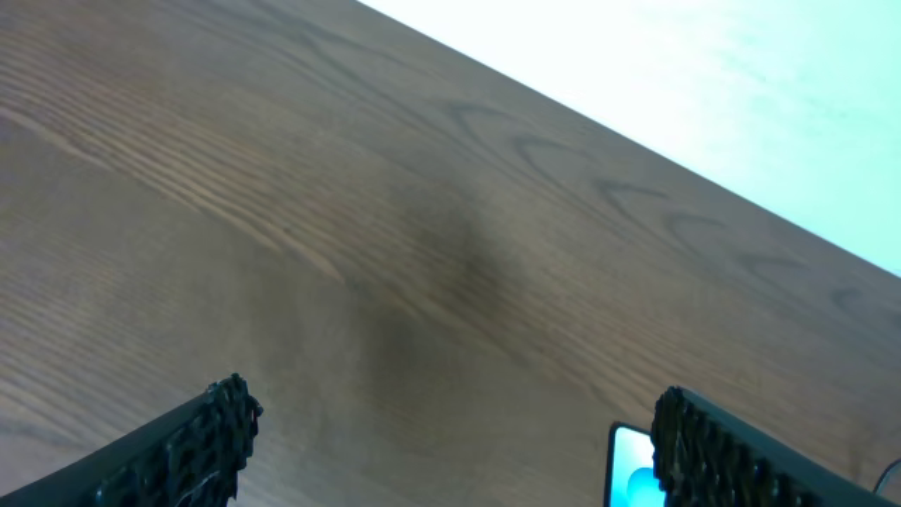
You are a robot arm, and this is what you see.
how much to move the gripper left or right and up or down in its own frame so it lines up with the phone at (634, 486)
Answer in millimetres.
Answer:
right 152 mm and down 271 mm
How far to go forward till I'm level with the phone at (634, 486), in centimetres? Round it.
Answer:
19 cm
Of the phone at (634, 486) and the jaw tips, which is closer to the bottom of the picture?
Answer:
the phone at (634, 486)
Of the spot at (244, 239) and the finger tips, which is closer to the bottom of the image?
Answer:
the finger tips
